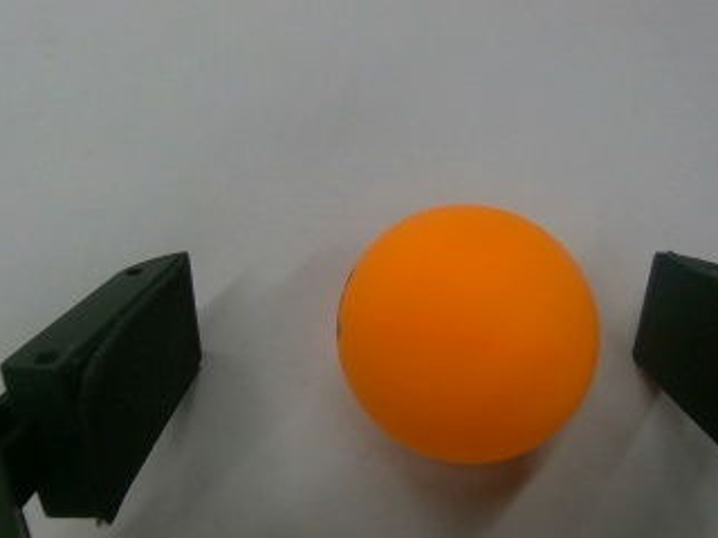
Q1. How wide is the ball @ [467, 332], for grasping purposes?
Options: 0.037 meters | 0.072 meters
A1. 0.037 meters

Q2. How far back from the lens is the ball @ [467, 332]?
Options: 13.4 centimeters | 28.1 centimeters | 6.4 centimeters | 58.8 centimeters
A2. 6.4 centimeters

